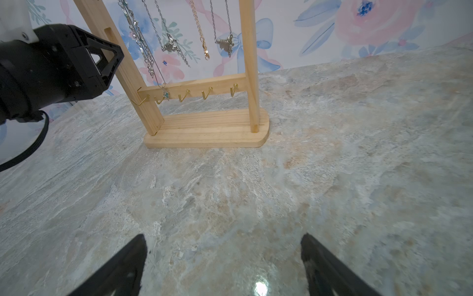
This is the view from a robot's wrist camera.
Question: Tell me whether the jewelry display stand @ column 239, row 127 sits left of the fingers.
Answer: No.

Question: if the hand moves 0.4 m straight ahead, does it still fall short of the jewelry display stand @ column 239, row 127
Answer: No.

